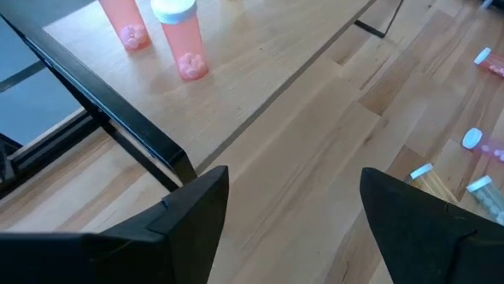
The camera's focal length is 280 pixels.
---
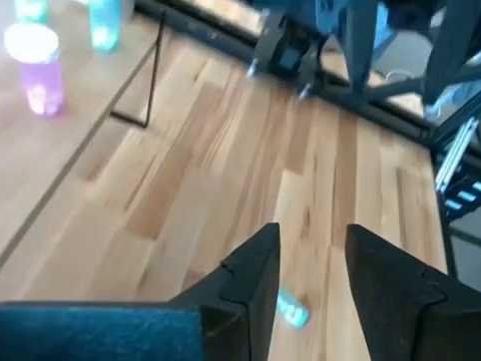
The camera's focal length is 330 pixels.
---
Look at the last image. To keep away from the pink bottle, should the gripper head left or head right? right
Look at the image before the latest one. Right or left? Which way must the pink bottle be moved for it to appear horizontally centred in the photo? right
